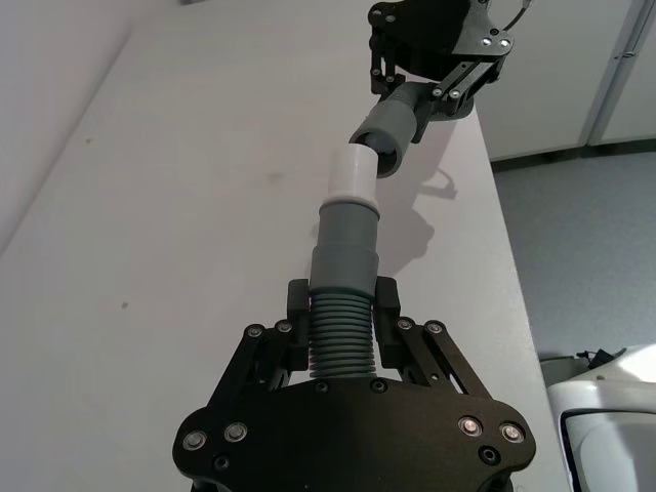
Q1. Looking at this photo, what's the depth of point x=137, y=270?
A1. 352 millimetres

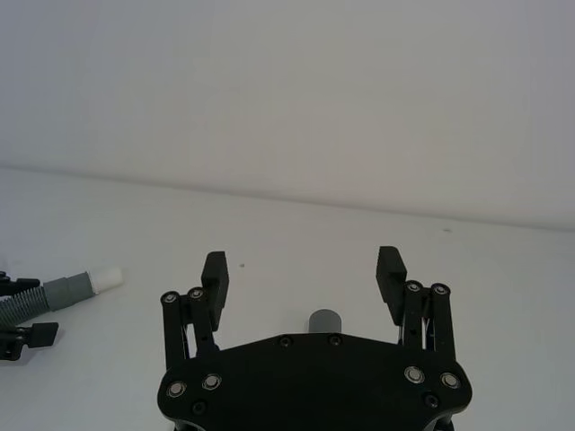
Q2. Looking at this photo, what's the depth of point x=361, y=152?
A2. 438 millimetres

